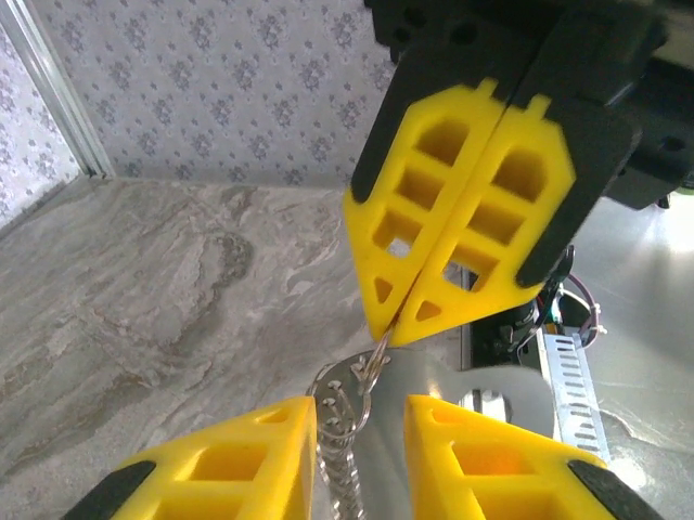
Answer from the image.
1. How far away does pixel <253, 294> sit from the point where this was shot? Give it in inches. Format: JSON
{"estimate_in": 21.5}
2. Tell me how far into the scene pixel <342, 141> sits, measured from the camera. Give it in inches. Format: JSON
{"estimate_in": 29.4}
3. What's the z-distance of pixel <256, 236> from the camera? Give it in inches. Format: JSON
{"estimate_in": 25.0}
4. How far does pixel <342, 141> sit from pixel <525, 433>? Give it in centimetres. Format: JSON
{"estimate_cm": 71.7}
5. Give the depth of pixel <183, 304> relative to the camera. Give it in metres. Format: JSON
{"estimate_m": 0.540}
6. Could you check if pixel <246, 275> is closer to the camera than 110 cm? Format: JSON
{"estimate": true}
